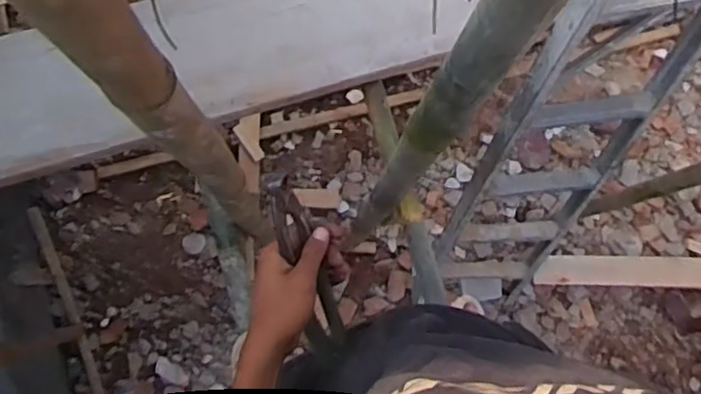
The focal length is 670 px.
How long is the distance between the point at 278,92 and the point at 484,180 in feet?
2.95

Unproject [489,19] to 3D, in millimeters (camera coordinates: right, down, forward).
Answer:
(124, -159, 598)

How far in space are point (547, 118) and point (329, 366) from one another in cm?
164.1

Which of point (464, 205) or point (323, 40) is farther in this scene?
point (464, 205)

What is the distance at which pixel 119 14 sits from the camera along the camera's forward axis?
455 millimetres

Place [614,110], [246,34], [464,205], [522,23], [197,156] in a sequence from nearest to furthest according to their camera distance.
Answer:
[522,23] < [197,156] < [246,34] < [614,110] < [464,205]

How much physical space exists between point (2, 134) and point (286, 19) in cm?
68.3

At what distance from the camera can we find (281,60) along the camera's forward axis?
1.47 metres

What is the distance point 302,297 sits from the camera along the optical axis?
1.955ft

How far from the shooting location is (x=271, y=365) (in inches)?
23.29

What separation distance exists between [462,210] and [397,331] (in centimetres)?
177.8

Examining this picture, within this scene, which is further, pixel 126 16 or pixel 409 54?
pixel 409 54

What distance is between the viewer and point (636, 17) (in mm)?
1595

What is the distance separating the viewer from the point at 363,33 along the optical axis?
1.47 metres

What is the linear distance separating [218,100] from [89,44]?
102.6cm

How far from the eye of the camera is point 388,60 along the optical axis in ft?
4.95

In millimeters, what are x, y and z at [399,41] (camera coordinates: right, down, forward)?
(110, -349, 1498)

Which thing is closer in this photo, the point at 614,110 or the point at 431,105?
the point at 431,105

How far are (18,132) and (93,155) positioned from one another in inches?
8.80

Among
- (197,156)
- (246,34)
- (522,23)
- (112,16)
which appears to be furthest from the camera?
(246,34)

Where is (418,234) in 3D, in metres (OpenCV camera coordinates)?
(0.164, 0.089, 1.599)

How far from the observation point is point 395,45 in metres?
1.49

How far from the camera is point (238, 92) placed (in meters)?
1.47
